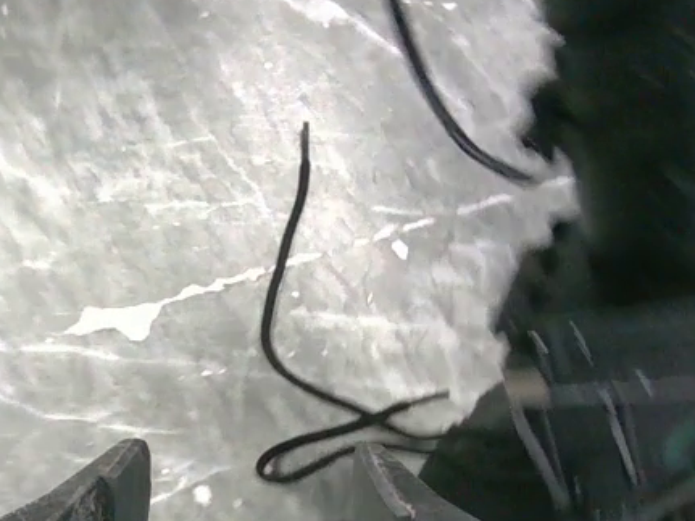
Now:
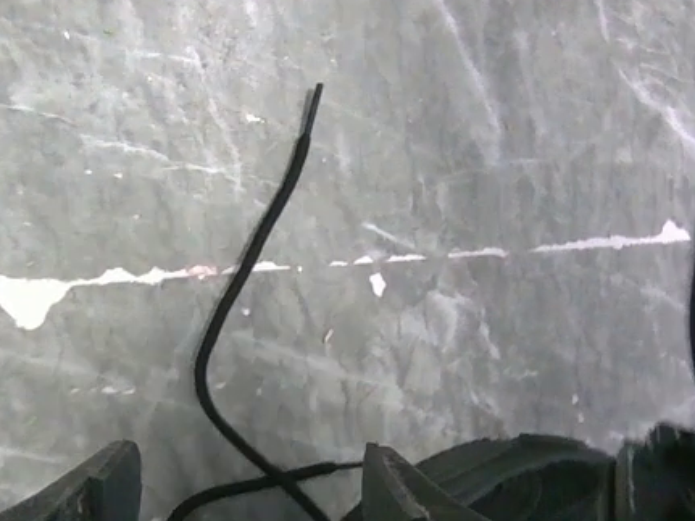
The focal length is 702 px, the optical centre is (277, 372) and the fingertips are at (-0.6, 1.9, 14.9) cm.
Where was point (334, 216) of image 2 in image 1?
[347, 209]
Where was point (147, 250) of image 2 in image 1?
[209, 268]
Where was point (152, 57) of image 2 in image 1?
[181, 144]
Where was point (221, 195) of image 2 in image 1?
[253, 217]
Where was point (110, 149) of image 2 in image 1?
[167, 208]
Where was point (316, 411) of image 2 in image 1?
[379, 359]
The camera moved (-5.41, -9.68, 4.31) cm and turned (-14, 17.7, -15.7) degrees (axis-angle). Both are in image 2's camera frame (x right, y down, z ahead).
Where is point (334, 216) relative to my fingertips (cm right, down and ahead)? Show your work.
Match in image 1: (347, 209)
Lens distortion: small
Without the rotation = (347, 209) rotated by (14, -17.7, 15.7) degrees = (198, 10)
Parallax in y = 10 − 216 = -206 px
Pixels from centre = 10 − 372 = -362 px
Depth = (focal length × move down − pixels from centre × move ahead) ÷ parallax = (702 × (-9.68) − (-362) × 4.31) ÷ (-206) = (-6795.36 − (-1560.22)) ÷ (-206) = -5235.14 ÷ (-206) = 25.4 cm
Right of the camera = (x − centre x) × depth ÷ focal length = (334 − 277) × 25.4 ÷ 702 = 2.1 cm
Down from the camera = (y − centre y) × depth ÷ focal length = (216 − 372) × 25.4 ÷ 702 = -5.6 cm
Offset = (right, down, depth) − fingertips = (2.1, -5.6, 25.4) − (-0.6, 1.9, 14.9) = (2.7, -7.5, 10.5) cm
Would closing now pinch that exact spot? no
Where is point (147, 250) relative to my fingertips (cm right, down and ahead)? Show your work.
Match in image 1: (209, 268)
Lens distortion: small
Without the rotation = (209, 268) rotated by (14, -17.7, 15.7) degrees = (26, 17)
Parallax in y = 17 − 250 = -233 px
Pixels from centre = 17 − 372 = -355 px
Depth = (focal length × move down − pixels from centre × move ahead) ÷ parallax = (702 × (-9.68) − (-355) × 4.31) ÷ (-233) = (-6795.36 − (-1530.05)) ÷ (-233) = -5265.31 ÷ (-233) = 22.6 cm
Right of the camera = (x − centre x) × depth ÷ focal length = (147 − 277) × 22.6 ÷ 702 = -4.2 cm
Down from the camera = (y − centre y) × depth ÷ focal length = (250 − 372) × 22.6 ÷ 702 = -3.9 cm
Offset = (right, down, depth) − fingertips = (-4.2, -3.9, 22.6) − (-0.6, 1.9, 14.9) = (-3.6, -5.8, 7.7) cm
Would closing now pinch that exact spot? no
